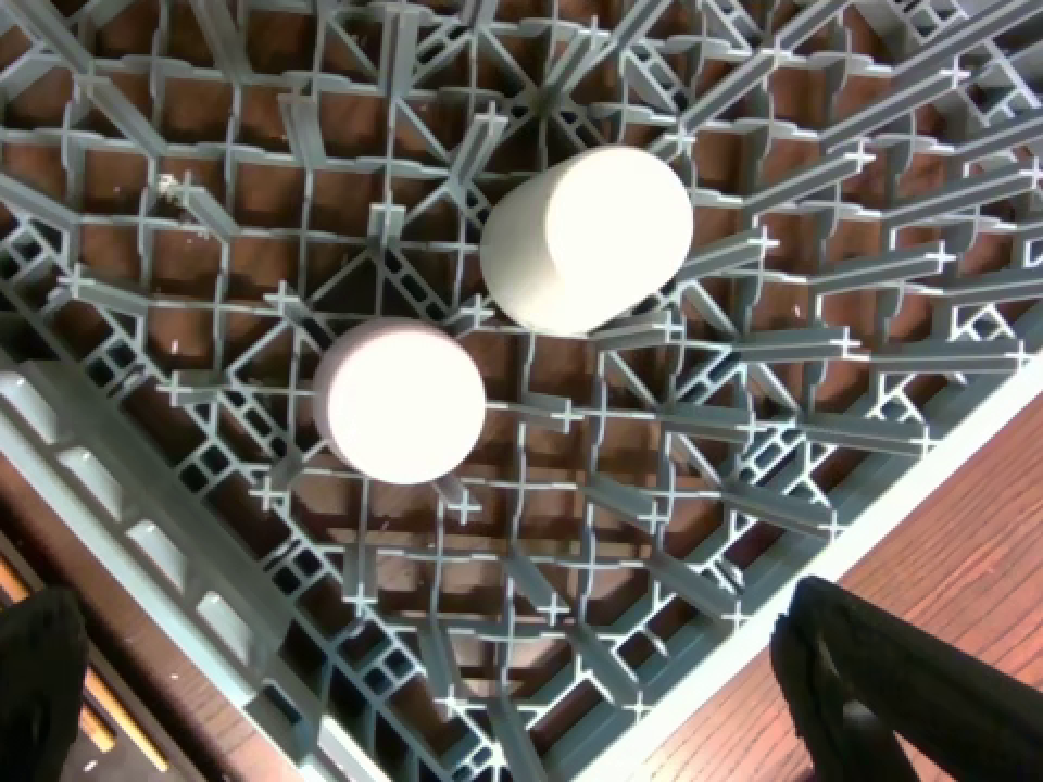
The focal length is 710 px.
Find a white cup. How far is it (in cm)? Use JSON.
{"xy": [587, 231], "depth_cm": 25.8}
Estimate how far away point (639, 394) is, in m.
0.354
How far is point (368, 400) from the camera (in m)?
0.250
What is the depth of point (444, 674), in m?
0.318
